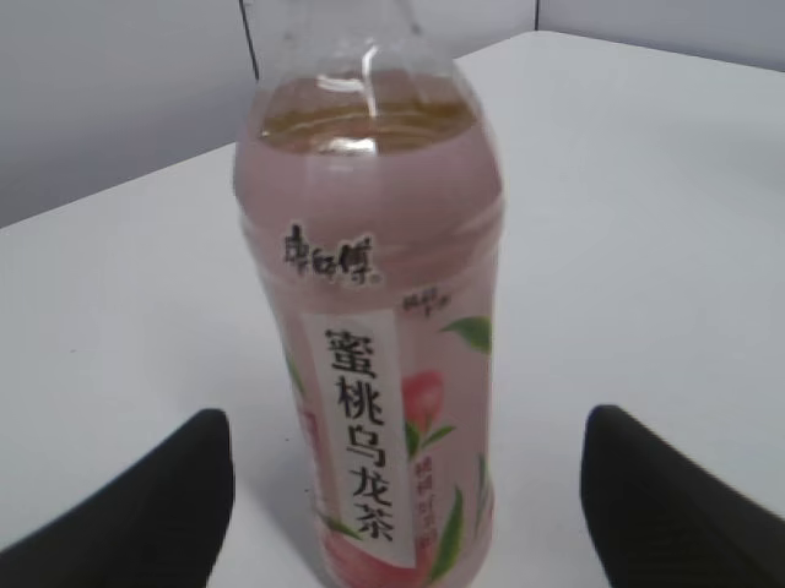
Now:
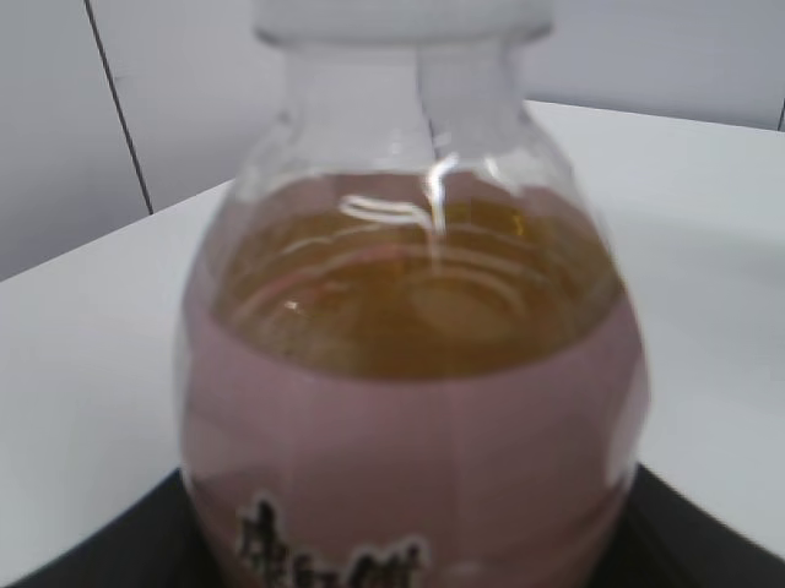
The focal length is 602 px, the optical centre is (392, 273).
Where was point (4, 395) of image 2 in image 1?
[154, 265]
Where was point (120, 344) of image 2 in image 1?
[241, 238]
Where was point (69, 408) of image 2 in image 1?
[202, 279]
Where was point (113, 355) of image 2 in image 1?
[235, 245]
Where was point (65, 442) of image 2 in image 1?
[200, 302]
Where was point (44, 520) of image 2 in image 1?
[184, 351]
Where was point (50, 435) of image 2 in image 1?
[189, 296]
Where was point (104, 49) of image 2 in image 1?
out of view
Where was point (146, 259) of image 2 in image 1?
hidden
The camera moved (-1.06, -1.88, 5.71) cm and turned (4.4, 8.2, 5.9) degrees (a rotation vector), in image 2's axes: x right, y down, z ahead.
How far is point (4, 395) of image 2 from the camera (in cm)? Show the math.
In image 1: (154, 265)
Lens distortion: small
Without the rotation = (154, 265) rotated by (-4.4, -8.2, -5.9) degrees = (50, 343)
Parallax in y = 343 - 395 = -52 px
Pixels from centre = 343 - 273 = 70 px
Depth = (focal length * move down - pixels from centre * move ahead) / parallax = (602 * (-1.88) - 70 * 5.71) / (-52) = (-1131.76 - 399.7) / (-52) = -1531.46 / (-52) = 29.5 cm
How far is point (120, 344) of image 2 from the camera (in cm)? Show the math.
In image 1: (241, 238)
Lens distortion: small
Without the rotation = (241, 238) rotated by (-4.4, -8.2, -5.9) degrees = (145, 305)
Parallax in y = 305 - 344 = -39 px
Pixels from centre = 305 - 273 = 32 px
Depth = (focal length * move down - pixels from centre * move ahead) / parallax = (602 * (-1.88) - 32 * 5.71) / (-39) = (-1131.76 - 182.72) / (-39) = -1314.48 / (-39) = 33.7 cm
